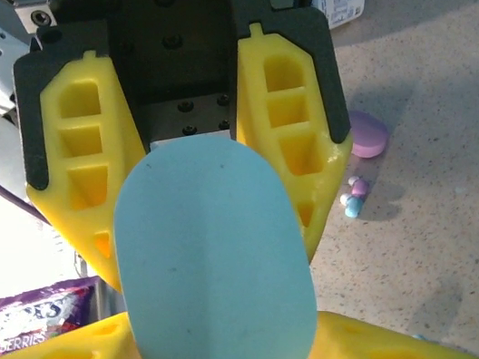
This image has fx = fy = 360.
1. Panning which way, right or left, would bring the earbuds located at [354, 198] through the centre of the view before it exits?
right
2. If the camera pans steadily, which direction, right or left, makes the earbuds located at [354, 198] drop out of view soonest?
left
